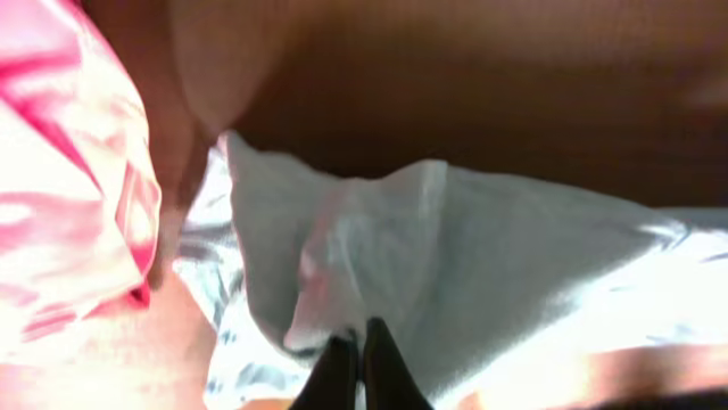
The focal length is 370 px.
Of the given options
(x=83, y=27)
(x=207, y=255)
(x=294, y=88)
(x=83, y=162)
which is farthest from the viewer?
(x=207, y=255)

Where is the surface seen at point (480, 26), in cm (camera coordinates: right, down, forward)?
(6.8, -10.5, 21.6)

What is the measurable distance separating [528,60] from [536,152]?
0.214 ft

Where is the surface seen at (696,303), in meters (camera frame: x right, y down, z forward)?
(0.347, 0.102, 0.383)

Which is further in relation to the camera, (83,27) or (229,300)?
(229,300)

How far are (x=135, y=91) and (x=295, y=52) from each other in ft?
0.27

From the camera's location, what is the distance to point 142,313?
0.27 meters

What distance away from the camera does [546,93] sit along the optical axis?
244 mm

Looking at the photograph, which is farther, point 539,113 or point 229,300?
point 229,300

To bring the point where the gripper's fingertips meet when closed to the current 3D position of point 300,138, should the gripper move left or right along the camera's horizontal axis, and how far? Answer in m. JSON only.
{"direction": "left", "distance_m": 0.039}

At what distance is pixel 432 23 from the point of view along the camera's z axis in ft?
0.69

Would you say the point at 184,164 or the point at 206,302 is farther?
the point at 206,302

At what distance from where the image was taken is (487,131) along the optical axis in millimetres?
249

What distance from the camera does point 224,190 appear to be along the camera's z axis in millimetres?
227

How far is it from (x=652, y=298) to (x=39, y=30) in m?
0.50

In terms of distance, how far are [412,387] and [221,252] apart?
0.21 m

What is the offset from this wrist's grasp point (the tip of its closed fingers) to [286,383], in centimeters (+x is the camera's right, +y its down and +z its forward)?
(-6.5, 11.5, 21.3)

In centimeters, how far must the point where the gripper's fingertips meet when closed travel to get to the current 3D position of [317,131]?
15.8

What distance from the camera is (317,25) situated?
20.0cm

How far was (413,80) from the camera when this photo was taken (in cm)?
22.4

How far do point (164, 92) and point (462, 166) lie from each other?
19.1 centimetres

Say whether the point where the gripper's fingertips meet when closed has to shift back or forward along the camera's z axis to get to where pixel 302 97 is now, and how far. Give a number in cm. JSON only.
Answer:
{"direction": "forward", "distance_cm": 12.2}

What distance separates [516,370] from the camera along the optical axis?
39.5 centimetres

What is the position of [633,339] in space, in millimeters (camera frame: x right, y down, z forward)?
(296, 148, 403)

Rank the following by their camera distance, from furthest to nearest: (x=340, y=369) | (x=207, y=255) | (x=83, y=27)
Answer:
(x=207, y=255) > (x=83, y=27) > (x=340, y=369)

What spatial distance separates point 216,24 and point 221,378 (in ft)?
0.83

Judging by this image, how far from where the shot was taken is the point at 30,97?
16.1 cm
